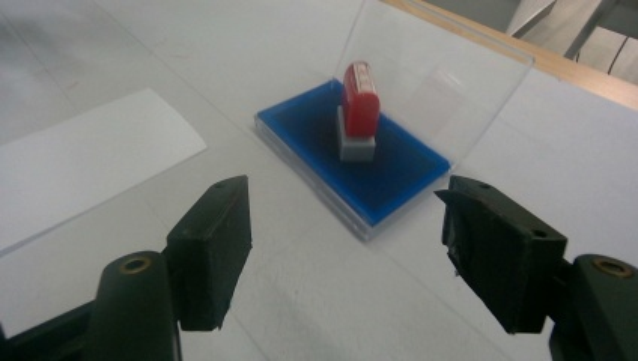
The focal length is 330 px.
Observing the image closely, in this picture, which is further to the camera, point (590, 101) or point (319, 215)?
point (590, 101)

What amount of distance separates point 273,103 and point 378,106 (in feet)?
0.414

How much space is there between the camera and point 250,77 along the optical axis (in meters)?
0.324

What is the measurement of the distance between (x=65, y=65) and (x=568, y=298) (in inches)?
16.62

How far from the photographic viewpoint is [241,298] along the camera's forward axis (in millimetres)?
187

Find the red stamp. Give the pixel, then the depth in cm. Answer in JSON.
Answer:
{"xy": [358, 97], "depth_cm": 19.9}

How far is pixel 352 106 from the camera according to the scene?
0.204m

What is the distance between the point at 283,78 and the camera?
32.5cm

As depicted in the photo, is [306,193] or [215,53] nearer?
[306,193]

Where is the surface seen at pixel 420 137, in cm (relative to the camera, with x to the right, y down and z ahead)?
(8.7, -3.6, 27.9)

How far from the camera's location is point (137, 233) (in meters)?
0.209

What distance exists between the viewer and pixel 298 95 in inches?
11.01

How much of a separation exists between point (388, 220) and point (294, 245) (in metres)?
0.067

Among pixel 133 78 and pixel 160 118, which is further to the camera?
pixel 133 78

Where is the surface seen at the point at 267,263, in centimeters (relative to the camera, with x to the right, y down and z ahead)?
(-3.1, 5.2, 20.0)

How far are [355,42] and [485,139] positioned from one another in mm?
139

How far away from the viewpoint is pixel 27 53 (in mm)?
335

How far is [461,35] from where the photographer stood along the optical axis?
23.7 cm
